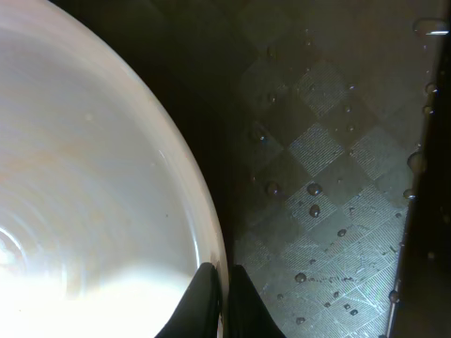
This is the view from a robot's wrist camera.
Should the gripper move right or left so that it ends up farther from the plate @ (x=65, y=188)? Right.
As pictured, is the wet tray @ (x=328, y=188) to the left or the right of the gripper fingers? Right.
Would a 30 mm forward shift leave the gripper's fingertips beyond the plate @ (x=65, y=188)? Yep.
